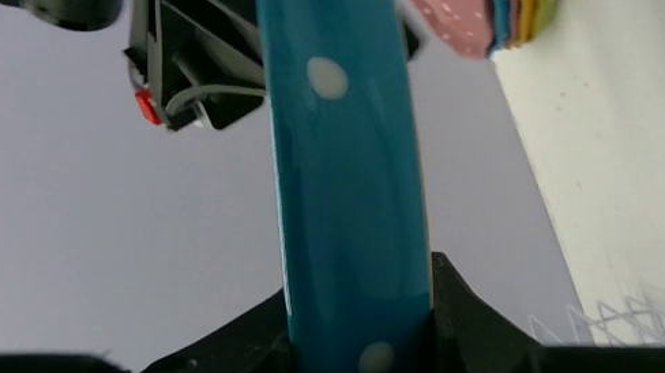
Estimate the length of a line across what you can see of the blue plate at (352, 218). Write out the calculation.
Physical span ≈ 2.6 cm
Opposite edges: (278, 197), (421, 183)
Apparent span = √((421 - 278)² + (197 - 183)²) = 144 px
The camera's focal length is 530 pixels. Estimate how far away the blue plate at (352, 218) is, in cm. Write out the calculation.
Depth = focal length × physical span / apparent span = 530 × 2.6 / 144 = 9.6 cm
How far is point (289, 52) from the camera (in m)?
0.09
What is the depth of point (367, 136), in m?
0.09
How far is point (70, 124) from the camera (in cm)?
67.9
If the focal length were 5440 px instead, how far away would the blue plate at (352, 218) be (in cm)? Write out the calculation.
Depth = focal length × physical span / apparent span = 5440 × 2.6 / 144 = 98.2 cm
